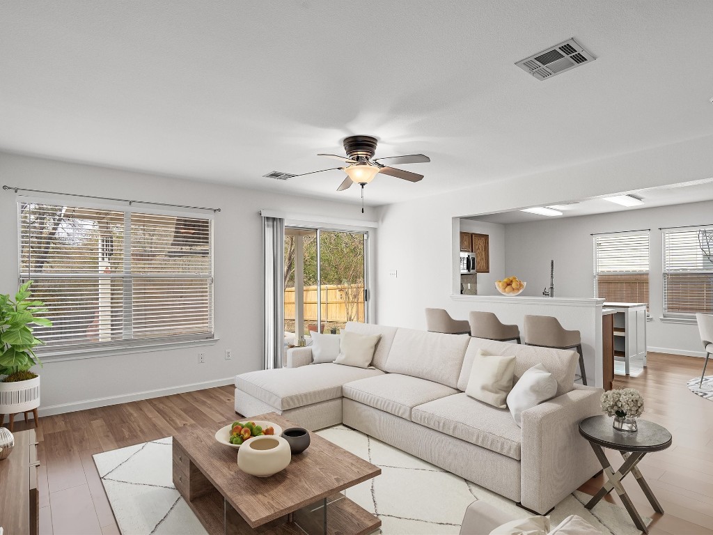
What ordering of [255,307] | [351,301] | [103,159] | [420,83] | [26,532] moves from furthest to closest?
1. [351,301]
2. [255,307]
3. [103,159]
4. [420,83]
5. [26,532]

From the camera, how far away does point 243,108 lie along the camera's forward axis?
10.4ft

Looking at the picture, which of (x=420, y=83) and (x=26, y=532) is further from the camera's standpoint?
(x=420, y=83)

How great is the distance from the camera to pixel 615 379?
5.69 metres

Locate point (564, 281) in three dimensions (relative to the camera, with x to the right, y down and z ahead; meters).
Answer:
(4.14, 0.28, 8.70)

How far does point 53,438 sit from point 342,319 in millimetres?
4019

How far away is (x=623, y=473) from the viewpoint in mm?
2452

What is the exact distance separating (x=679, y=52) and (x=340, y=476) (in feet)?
9.42

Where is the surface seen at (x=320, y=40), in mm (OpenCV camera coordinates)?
(-183, -1164, 2269)

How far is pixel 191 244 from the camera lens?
5.42m

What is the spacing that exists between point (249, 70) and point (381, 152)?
1.77 meters

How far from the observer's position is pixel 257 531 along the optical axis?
229 centimetres

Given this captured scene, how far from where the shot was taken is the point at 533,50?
2.34 meters

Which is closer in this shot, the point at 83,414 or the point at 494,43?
the point at 494,43

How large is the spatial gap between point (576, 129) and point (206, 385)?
192 inches

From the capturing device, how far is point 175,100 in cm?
303

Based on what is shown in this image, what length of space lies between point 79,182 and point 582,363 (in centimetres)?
572

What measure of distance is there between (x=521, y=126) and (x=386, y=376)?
8.09 feet

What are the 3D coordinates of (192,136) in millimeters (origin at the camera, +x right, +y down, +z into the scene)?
(-1382, -1108, 3769)

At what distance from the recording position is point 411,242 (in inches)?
265

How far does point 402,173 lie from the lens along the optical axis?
3919 millimetres

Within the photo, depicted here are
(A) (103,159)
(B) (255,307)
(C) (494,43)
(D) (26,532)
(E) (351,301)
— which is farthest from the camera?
(E) (351,301)

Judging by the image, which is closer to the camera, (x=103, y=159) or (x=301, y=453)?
(x=301, y=453)
